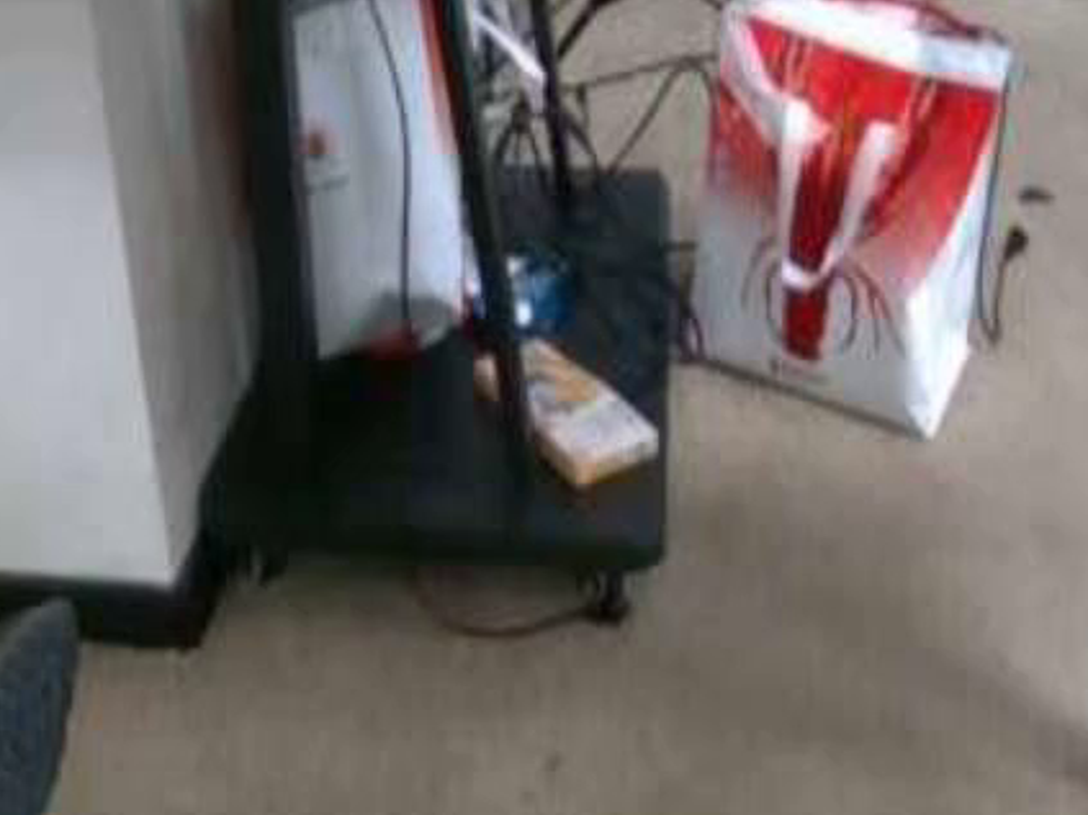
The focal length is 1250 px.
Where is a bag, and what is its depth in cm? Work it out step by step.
Position in the image: (855, 101)
Opposite edges: (706, 188), (986, 227)
Span in pixels = √((986 − 706)² + (227 − 188)²) = 283 px
Actual span ≈ 28.2 cm
Depth = focal length × actual span / span in pixels = 1250 × 28.2 / 283 = 124.6 cm
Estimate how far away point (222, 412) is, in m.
1.15
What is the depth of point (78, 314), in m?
0.95
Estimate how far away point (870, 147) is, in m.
1.21
